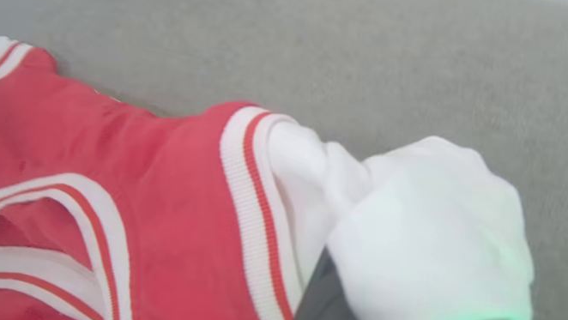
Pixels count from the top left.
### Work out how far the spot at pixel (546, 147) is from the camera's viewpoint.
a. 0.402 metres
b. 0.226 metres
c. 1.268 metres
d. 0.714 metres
b

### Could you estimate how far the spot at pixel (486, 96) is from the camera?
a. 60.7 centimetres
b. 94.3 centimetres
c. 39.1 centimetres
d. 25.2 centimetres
d

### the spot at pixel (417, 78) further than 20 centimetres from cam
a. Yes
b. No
a

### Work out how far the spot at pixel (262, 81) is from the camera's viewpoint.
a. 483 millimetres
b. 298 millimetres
b

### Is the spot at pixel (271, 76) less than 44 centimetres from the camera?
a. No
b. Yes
b

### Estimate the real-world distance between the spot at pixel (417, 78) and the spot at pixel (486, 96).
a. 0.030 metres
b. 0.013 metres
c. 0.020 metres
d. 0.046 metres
d

